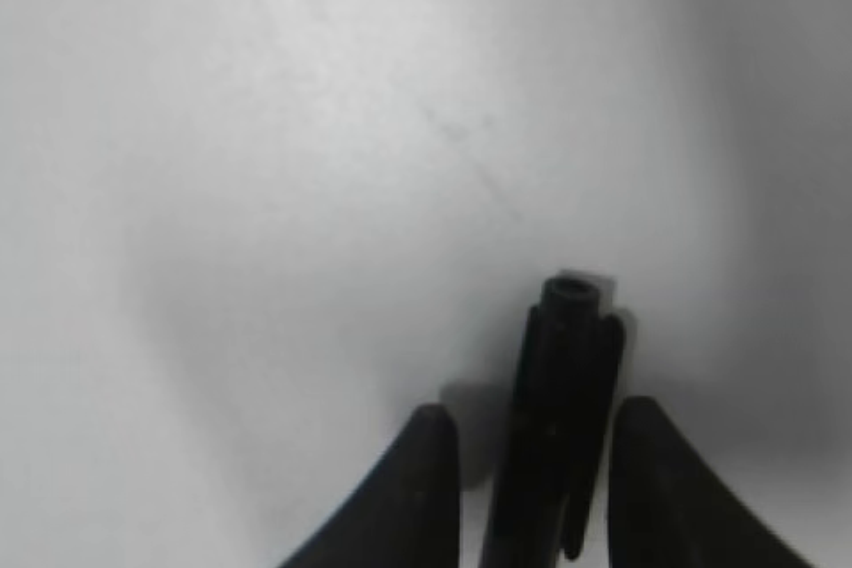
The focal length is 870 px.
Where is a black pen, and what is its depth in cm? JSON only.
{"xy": [552, 373], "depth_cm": 11.1}
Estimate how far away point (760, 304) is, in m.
0.115
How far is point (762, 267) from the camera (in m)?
0.113
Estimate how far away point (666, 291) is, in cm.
11.4
